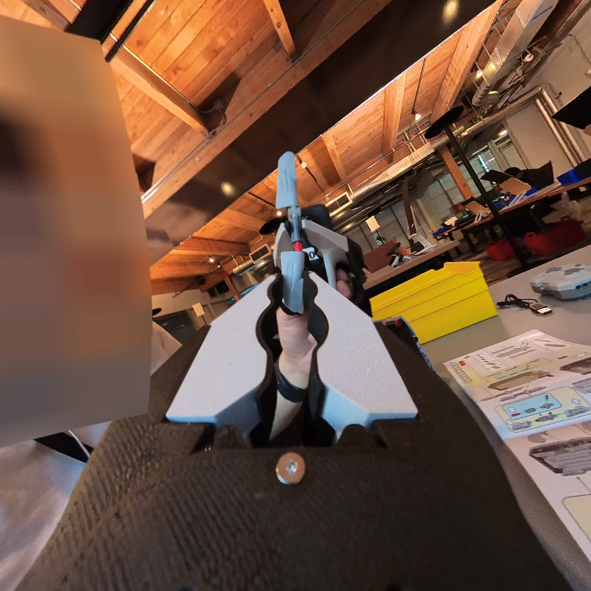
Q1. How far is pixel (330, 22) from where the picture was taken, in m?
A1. 2.496 m

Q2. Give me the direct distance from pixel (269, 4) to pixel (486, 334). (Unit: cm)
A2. 302.8 cm

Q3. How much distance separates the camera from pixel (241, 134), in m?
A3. 2.969 m

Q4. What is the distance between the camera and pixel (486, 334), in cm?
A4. 40.0 cm

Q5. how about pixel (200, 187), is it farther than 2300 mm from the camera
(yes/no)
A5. yes

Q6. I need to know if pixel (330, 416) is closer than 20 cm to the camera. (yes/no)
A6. yes

